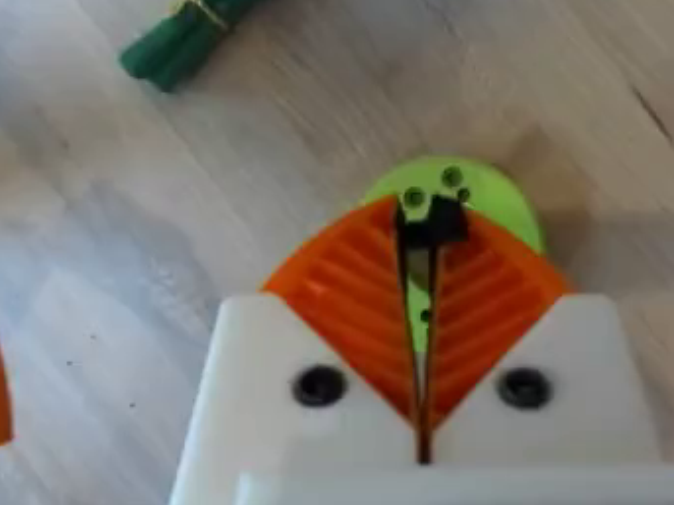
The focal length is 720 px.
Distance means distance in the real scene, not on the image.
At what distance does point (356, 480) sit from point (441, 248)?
7.9 centimetres

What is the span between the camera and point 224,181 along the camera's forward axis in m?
0.359

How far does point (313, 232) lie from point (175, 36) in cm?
11.2

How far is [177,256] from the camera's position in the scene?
362 millimetres

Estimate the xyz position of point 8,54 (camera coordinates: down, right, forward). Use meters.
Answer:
(-0.100, -0.163, 0.370)

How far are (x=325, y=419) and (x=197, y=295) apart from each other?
0.798ft

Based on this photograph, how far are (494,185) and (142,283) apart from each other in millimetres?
177

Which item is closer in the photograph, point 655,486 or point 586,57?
point 655,486

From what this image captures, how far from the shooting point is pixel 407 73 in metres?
0.349

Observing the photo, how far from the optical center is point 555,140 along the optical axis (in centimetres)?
34.1

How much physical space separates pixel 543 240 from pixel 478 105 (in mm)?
74

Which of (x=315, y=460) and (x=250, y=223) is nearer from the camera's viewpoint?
(x=315, y=460)

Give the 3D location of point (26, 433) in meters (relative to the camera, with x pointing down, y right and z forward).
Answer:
(0.087, -0.149, 0.371)

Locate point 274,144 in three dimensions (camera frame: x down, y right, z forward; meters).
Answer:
(-0.054, -0.031, 0.356)

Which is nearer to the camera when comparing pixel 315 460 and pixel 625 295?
pixel 315 460

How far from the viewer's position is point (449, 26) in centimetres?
34.7

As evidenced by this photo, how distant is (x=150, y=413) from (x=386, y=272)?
0.763 feet

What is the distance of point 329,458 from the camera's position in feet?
0.387

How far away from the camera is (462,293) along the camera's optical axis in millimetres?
163

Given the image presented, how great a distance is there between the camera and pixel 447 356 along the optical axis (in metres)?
0.147

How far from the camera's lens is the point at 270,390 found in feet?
0.441
